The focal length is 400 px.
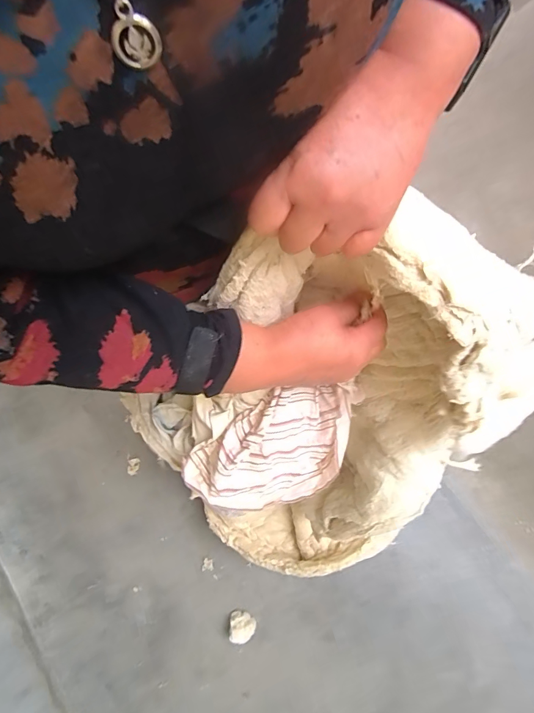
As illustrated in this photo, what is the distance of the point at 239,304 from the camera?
35.4 centimetres

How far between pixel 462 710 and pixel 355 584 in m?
0.383

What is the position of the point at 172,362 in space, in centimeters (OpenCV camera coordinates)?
(-7.4, 0.5, 31.2)

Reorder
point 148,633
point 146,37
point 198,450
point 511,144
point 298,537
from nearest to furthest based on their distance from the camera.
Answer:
point 146,37 → point 198,450 → point 298,537 → point 148,633 → point 511,144

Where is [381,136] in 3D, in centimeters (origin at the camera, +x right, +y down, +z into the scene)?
(6.9, -13.2, 23.8)

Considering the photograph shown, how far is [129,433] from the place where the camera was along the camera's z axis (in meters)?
1.216

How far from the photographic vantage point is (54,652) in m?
1.077

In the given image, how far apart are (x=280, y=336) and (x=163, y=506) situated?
981 millimetres

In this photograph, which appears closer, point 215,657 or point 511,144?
point 215,657

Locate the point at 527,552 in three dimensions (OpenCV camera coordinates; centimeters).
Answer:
(72.9, 54.8, 110.8)

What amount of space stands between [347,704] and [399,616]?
0.816 ft

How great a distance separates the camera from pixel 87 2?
139mm

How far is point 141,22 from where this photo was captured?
0.484 ft

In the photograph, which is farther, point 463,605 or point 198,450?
point 463,605

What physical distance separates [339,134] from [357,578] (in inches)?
45.95

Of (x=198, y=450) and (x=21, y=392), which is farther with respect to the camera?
(x=21, y=392)

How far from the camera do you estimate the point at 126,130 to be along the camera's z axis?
0.590 feet

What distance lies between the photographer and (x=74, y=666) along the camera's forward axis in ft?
3.547

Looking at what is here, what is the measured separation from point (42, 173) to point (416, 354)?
0.450 m

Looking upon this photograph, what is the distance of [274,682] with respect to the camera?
1.048 m

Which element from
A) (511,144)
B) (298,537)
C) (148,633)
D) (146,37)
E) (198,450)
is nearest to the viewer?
(146,37)

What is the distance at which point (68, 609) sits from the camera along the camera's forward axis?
1.139m

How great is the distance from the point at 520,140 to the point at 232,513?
183.2 cm
